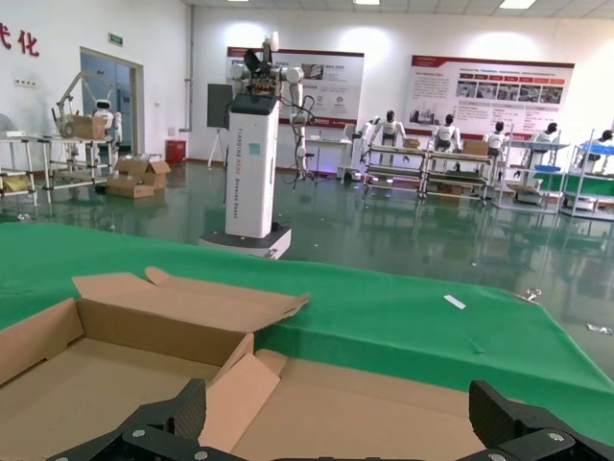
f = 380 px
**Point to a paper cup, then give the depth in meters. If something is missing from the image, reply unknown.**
unknown

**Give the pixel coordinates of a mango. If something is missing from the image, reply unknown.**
unknown

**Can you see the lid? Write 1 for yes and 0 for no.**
1

